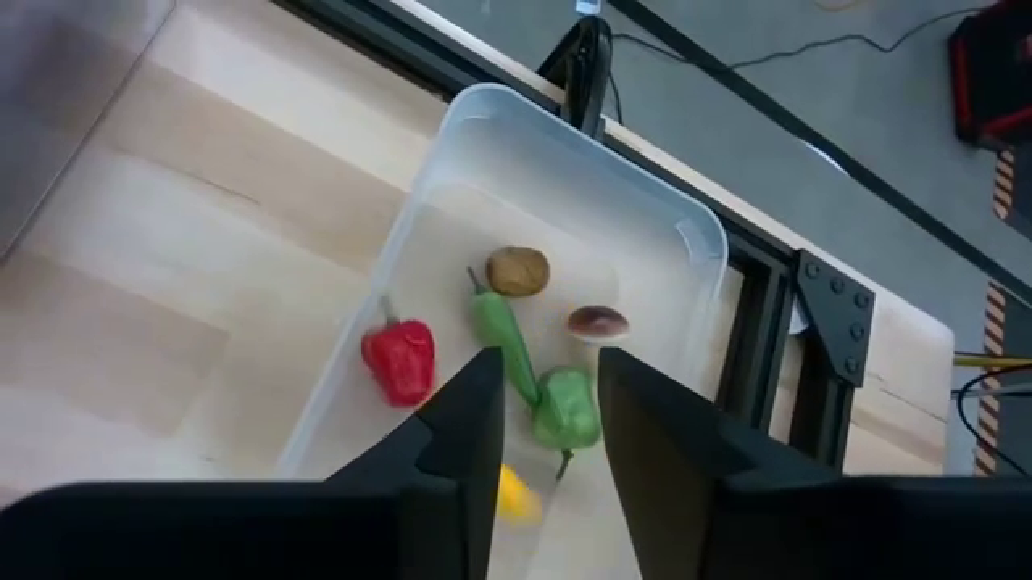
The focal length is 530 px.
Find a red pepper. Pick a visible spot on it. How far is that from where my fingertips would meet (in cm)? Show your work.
Where the fingertips would meet: at (564, 373), depth ≈ 10.9 cm
Red pepper: at (395, 343), depth ≈ 20.6 cm
Ahead = object depth − fingertip depth = 20.6 − 10.9 = 9.7 cm
Right of the fingertips ≈ -5.7 cm
Down from the fingertips ≈ 0.5 cm
Total distance = √(ahead² + right² + down²) = √(9.7² + (-5.7)² + 0.5²) = 11.3 cm
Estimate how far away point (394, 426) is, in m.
0.22
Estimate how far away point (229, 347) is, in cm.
20.5
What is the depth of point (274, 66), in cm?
23.2
